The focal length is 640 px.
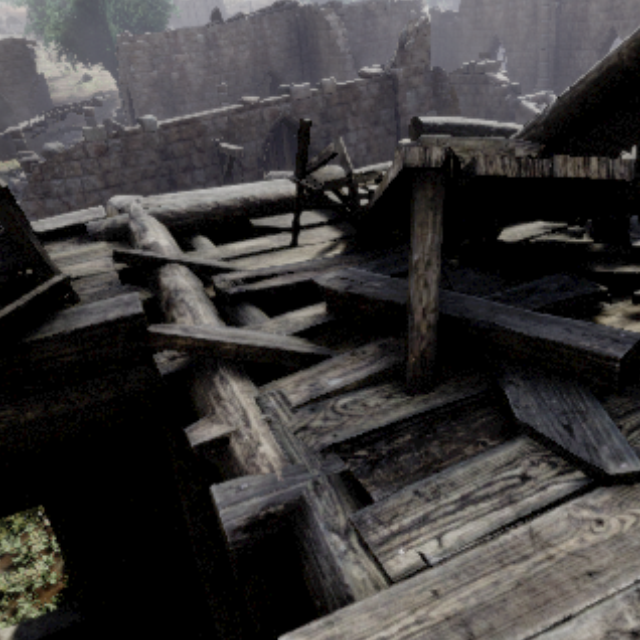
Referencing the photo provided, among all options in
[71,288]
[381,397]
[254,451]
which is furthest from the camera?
[71,288]

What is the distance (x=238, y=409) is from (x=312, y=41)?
125 ft

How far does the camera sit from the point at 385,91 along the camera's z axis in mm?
20387

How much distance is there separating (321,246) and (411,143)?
15.2 ft

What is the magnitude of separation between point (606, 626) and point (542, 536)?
1.26 ft

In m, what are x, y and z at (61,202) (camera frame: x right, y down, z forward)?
(-6.88, -3.10, 17.36)

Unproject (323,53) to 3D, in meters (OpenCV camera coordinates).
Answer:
(0.18, -14.78, 36.81)

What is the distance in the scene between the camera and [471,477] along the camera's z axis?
256 centimetres

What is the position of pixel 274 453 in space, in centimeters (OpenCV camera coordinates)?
(-21, 62, 292)

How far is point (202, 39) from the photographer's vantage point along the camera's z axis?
36.2 metres

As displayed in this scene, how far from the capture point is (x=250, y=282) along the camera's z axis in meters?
4.96

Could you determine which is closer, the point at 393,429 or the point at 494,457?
the point at 494,457

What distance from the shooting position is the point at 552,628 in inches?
75.7

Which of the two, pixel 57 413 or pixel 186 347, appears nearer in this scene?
pixel 186 347

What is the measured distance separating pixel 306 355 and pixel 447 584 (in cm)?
174

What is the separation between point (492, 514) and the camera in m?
2.38

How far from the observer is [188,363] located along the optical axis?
12.6ft

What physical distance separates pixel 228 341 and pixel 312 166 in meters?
2.33

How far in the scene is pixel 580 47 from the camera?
32739mm

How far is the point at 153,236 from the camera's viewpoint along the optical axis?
19.0 ft

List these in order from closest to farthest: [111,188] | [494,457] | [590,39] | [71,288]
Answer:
[494,457], [71,288], [111,188], [590,39]

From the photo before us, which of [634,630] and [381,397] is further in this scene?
[381,397]

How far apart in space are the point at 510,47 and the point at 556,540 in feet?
130
